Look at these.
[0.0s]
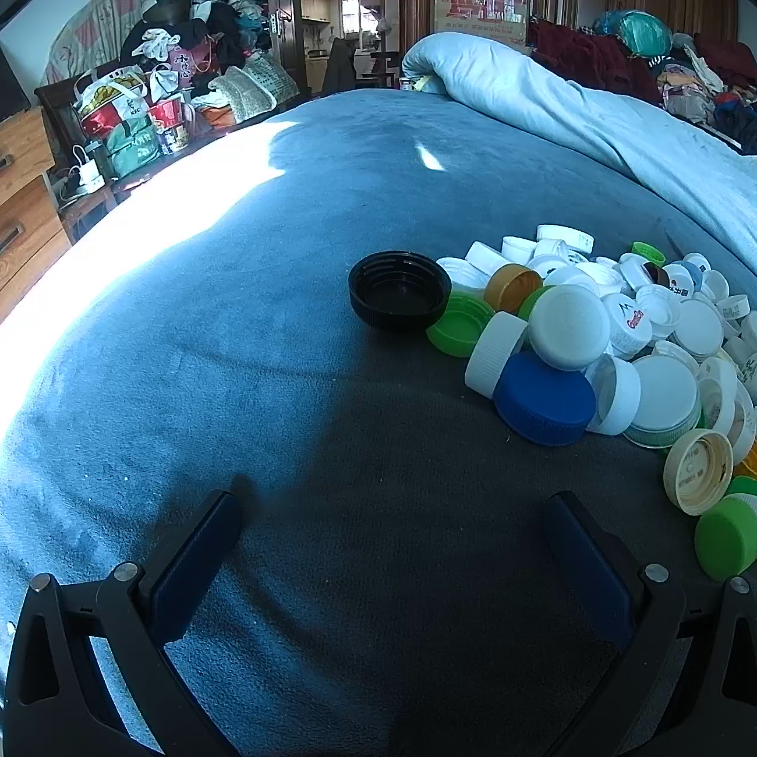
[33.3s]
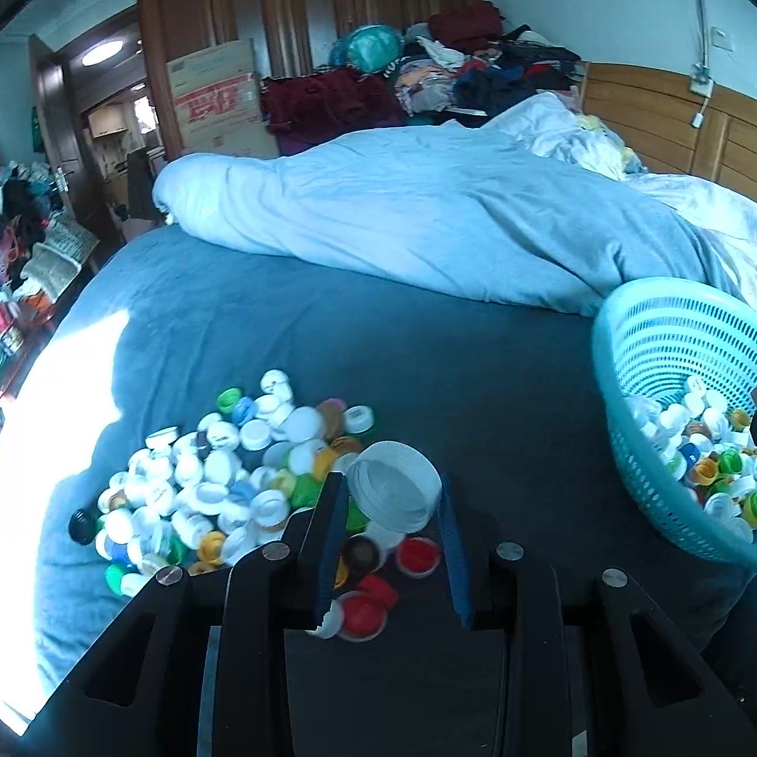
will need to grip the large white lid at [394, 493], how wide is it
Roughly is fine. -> Approx. 3 centimeters.
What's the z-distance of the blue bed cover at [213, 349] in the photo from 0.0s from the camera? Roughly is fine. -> Approx. 15 centimeters.
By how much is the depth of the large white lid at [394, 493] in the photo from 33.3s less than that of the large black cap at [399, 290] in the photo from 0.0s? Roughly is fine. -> 3 centimeters.
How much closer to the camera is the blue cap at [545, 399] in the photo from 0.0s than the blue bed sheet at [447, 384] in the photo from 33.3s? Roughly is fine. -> 28 centimeters.
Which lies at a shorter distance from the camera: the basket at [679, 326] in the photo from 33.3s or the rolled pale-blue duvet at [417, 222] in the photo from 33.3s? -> The basket.
